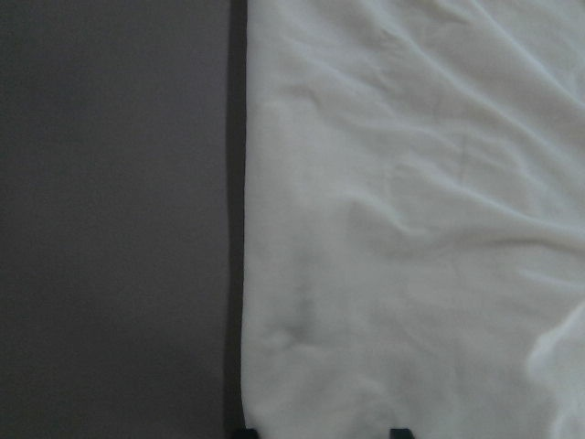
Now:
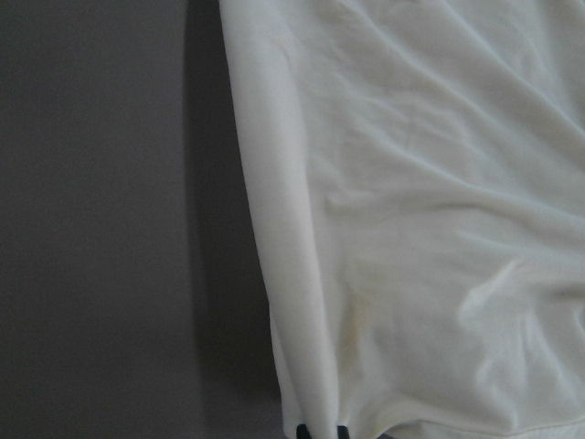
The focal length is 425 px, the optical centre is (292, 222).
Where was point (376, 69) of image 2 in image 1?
[424, 97]
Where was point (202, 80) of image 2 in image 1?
[240, 115]
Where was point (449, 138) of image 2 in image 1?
[505, 168]
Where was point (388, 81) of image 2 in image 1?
[438, 109]
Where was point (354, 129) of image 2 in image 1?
[403, 162]
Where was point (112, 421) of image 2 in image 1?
out of view
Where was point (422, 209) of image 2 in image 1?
[481, 248]
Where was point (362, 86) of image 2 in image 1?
[410, 115]
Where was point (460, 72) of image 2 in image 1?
[513, 96]
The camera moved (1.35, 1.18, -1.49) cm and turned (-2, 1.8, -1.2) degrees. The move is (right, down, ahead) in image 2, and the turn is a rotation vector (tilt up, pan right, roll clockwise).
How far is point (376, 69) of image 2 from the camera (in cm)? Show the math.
Same point in image 1: (424, 97)
Lens distortion: small
With the camera's turn undone = (424, 97) rotated by (2, -1.8, 1.2) degrees = (414, 85)
Parallax in x = 414 - 376 = 38 px
Pixels from centre = 414 - 292 = 122 px
Depth = (focal length * move right - pixels from centre * move ahead) / parallax = (425 * 1.35 - 122 * (-1.49)) / 38 = (573.75 - (-181.78)) / 38 = 755.53 / 38 = 19.9 cm
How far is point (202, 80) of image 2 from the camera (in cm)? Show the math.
Same point in image 1: (240, 115)
Lens distortion: small
With the camera's turn undone = (240, 115) rotated by (2, -1.8, 1.2) degrees = (228, 97)
Parallax in x = 228 - 202 = 26 px
Pixels from centre = 228 - 292 = -64 px
Depth = (focal length * move right - pixels from centre * move ahead) / parallax = (425 * 1.35 - (-64) * (-1.49)) / 26 = (573.75 - 95.36) / 26 = 478.39 / 26 = 18.4 cm
